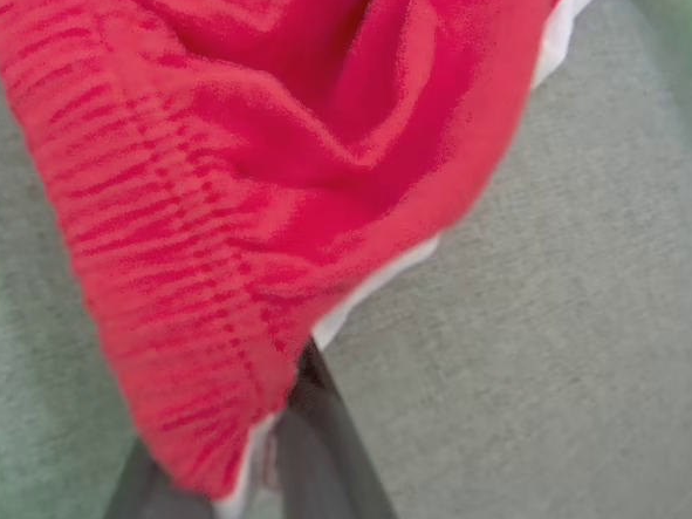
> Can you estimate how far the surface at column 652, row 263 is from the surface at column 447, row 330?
3.3 in.
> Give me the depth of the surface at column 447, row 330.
5.1 in.
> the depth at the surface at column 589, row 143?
7.1 in.
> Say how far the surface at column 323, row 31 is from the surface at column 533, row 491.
4.3 in.
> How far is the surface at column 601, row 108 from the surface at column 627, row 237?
1.6 in.
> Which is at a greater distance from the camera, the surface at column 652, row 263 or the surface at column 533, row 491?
The surface at column 652, row 263.
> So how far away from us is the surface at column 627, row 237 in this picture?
6.9 in.
